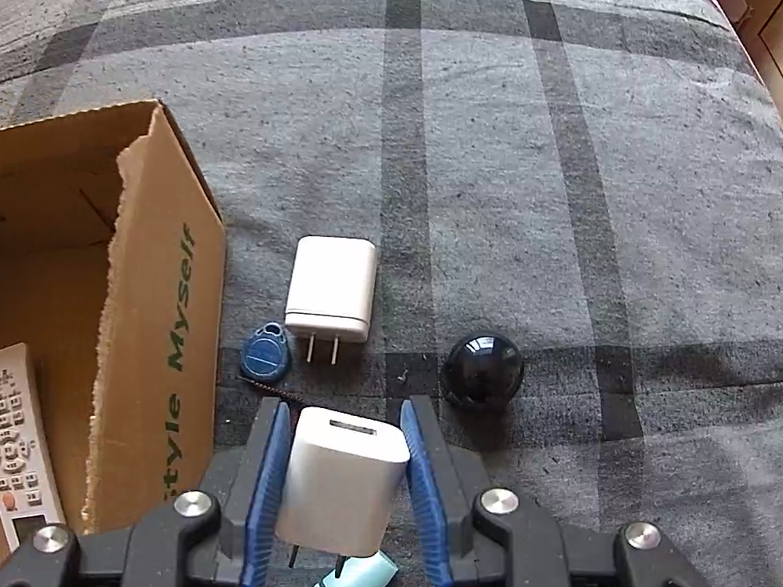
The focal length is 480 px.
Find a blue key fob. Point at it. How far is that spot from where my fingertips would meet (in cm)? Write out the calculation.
Where the fingertips would meet: at (350, 420), depth ≈ 12.9 cm
Blue key fob: at (265, 353), depth ≈ 25.0 cm
Forward = object depth - fingertip depth = 25.0 - 12.9 = 12.1 cm
Right of the fingertips ≈ -4.3 cm
Down from the fingertips ≈ -0.2 cm
Straight-line distance = √(forward² + right² + down²) = √(12.1² + (-4.3)² + (-0.2)²) = 12.8 cm
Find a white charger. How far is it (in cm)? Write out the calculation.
Location: (335, 271)
Edges: (287, 294), (372, 304)
Size in pixels = √((372 - 287)² + (304 - 294)²) = 86 px
Actual size ≈ 4.3 cm
Distance from the camera = focal length × actual size / size in pixels = 480 × 4.3 / 86 = 24.0 cm
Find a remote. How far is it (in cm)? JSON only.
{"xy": [12, 435], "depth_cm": 21.7}
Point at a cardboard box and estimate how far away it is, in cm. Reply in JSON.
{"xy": [73, 236], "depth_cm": 27.2}
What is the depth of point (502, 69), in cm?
31.1
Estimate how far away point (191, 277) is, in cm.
21.6
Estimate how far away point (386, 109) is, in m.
0.303
